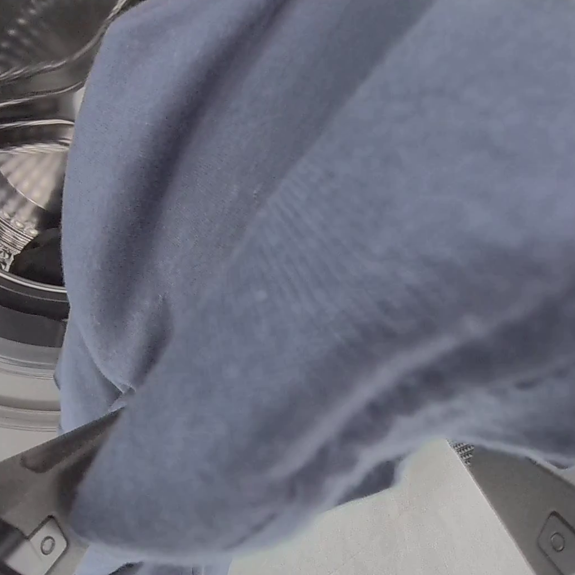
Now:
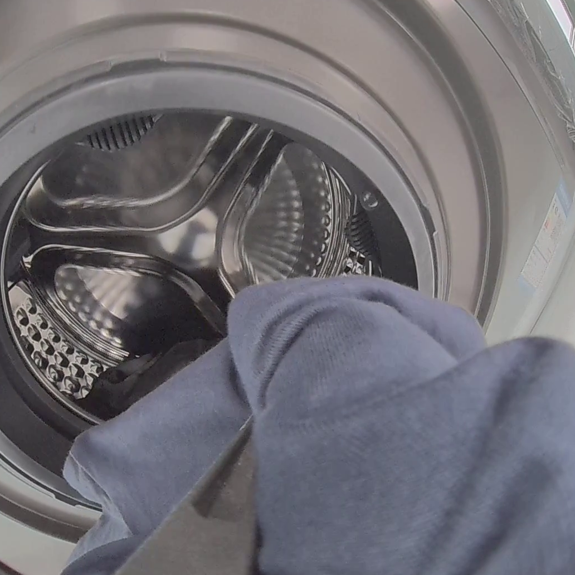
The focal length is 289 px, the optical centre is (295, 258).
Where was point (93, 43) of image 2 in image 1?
moved
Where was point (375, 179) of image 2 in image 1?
out of view
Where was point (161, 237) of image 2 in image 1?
[75, 96]
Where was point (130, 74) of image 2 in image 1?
moved
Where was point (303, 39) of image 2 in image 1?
out of view
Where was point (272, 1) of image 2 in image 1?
out of view
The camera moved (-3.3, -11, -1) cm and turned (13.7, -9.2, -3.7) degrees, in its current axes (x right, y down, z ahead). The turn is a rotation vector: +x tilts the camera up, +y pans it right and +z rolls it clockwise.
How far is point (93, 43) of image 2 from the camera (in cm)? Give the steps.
Match in image 1: it moved, so can't triangulate
Estimated depth ≈ 7.9 cm
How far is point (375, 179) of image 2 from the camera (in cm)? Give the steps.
Match in image 1: out of view, so can't triangulate
Estimated depth ≈ 13.7 cm
